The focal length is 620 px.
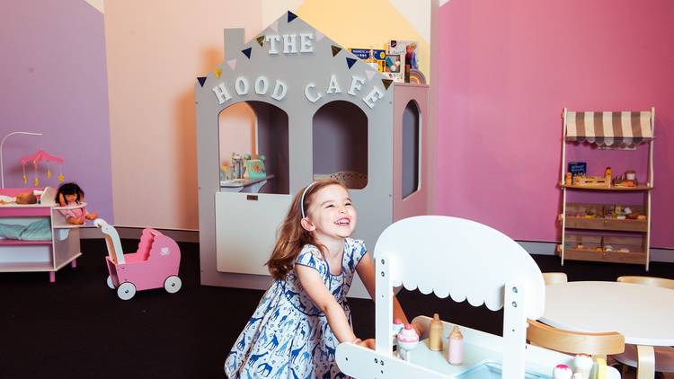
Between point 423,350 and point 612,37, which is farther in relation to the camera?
point 612,37

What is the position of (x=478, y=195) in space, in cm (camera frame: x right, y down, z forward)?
(126, 5, 554)

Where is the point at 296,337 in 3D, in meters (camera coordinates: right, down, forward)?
(-0.14, 0.51, 2.14)

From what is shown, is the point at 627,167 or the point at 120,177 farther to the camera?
the point at 120,177

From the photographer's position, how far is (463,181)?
18.2ft

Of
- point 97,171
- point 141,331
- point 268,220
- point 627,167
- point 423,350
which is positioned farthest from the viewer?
point 97,171

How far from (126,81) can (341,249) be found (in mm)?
4547

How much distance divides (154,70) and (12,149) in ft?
5.03

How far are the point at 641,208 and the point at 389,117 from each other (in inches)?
98.7

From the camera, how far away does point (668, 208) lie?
5066mm

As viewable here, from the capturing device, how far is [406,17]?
521cm

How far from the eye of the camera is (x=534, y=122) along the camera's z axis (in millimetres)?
5281

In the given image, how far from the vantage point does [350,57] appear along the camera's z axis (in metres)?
4.01

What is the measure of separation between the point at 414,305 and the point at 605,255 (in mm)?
1939

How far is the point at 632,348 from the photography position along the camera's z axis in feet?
7.77

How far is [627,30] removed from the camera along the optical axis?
195 inches

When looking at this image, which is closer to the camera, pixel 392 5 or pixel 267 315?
pixel 267 315

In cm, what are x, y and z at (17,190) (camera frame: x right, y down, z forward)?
(-249, 1, 484)

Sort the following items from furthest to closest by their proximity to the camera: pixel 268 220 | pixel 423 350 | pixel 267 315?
pixel 268 220
pixel 267 315
pixel 423 350

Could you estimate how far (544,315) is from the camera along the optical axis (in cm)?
215

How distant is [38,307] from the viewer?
4012mm

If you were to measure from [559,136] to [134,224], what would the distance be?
409cm

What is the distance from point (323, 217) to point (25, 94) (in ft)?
16.2
